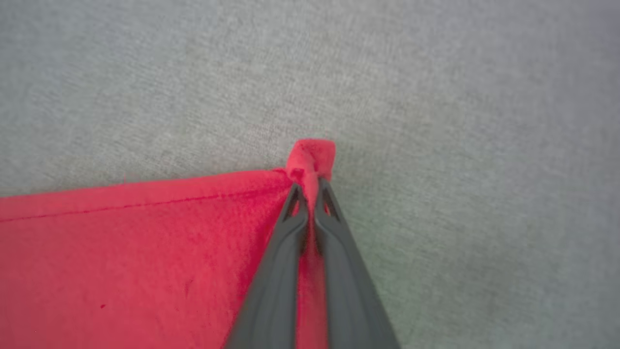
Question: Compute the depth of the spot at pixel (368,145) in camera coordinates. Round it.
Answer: The spot at pixel (368,145) sits about 13 centimeters away.

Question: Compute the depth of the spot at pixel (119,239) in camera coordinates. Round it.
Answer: The spot at pixel (119,239) sits about 11 centimeters away.

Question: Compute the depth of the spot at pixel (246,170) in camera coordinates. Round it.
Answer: The spot at pixel (246,170) sits about 13 centimeters away.

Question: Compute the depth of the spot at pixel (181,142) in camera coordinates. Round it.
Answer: The spot at pixel (181,142) sits about 13 centimeters away.

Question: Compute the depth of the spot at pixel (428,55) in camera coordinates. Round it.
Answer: The spot at pixel (428,55) sits about 14 centimeters away.

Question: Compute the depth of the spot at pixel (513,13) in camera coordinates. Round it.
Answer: The spot at pixel (513,13) sits about 15 centimeters away.

